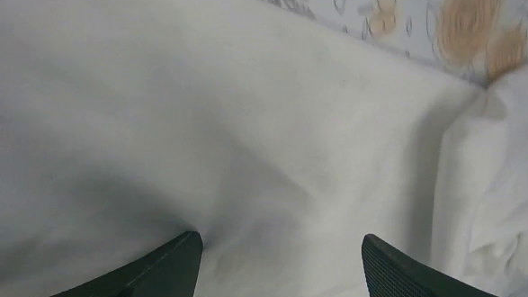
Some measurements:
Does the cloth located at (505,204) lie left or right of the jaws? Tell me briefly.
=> The cloth located at (505,204) lies to the gripper's right.
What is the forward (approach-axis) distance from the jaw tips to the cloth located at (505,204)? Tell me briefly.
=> Along the tool axis, the cloth located at (505,204) sits beyond the tool tip by 7.0cm.
